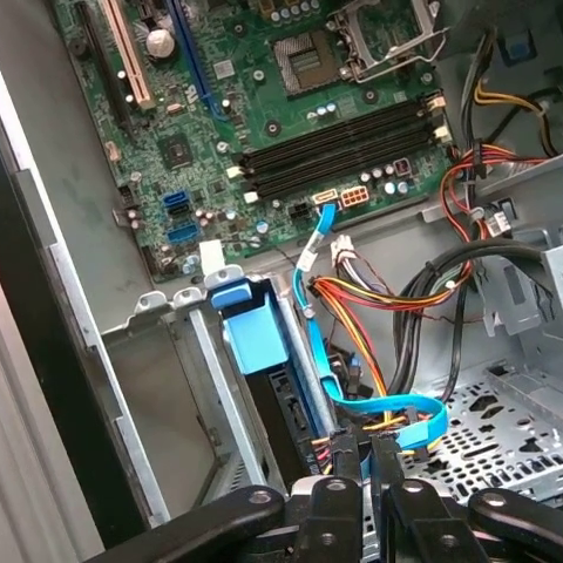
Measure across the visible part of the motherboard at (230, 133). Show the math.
Real span ≈ 24.8 cm
Edges: (101, 141), (444, 121)
Span in the image = √((444 − 101)² + (141 − 121)²) = 344 px
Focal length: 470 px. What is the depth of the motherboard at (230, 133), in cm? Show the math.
Depth = focal length × real span ÷ span in the image = 470 × 24.8 ÷ 344 = 33.9 cm
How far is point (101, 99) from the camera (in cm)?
33.3
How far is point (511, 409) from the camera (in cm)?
29.7
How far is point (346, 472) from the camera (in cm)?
13.3
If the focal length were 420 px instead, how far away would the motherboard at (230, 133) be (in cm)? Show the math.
Depth = focal length × real span ÷ span in the image = 420 × 24.8 ÷ 344 = 30.3 cm
